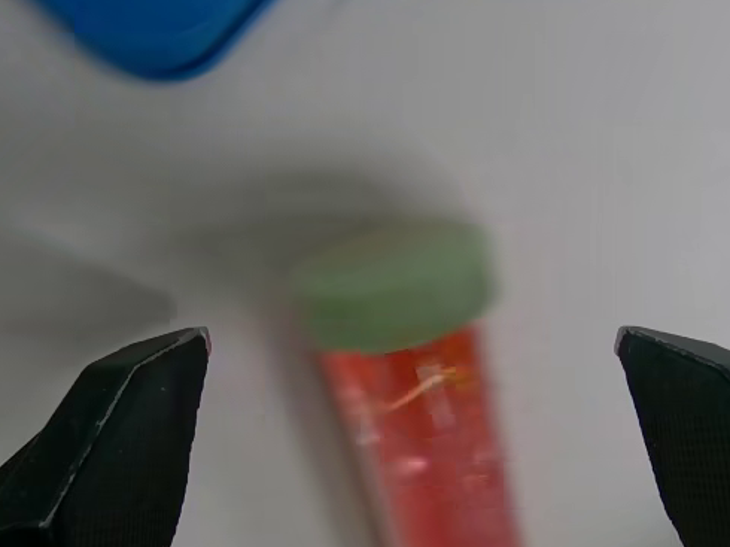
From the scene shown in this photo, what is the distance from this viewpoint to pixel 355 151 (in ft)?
0.381

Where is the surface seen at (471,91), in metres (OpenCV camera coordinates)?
(0.022, -0.037, 0.121)

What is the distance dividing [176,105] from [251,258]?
0.031m

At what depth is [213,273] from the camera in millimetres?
113

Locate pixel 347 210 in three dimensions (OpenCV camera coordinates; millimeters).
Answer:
(-3, -12, 118)

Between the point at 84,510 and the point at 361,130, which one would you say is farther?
the point at 361,130

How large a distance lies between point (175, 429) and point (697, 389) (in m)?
0.072

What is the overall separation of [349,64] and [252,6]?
20 mm

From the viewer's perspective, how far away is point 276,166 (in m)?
0.112

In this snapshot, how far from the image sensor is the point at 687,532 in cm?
7.9

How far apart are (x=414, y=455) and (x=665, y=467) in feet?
0.156

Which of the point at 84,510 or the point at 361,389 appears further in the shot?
the point at 361,389

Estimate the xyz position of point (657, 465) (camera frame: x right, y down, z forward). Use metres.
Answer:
(0.045, 0.029, 0.088)

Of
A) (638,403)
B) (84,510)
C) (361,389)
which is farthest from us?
(361,389)

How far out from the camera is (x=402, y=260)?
0.320 feet

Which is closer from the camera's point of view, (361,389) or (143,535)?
(143,535)

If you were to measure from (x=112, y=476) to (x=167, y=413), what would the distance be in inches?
0.66

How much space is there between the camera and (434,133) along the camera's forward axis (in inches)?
4.73

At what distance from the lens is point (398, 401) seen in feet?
0.375

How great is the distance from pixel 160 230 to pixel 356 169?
1.55 inches

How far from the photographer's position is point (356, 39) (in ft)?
0.363

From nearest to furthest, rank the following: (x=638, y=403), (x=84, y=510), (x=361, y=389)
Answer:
(x=84, y=510), (x=638, y=403), (x=361, y=389)

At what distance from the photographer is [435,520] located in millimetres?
123
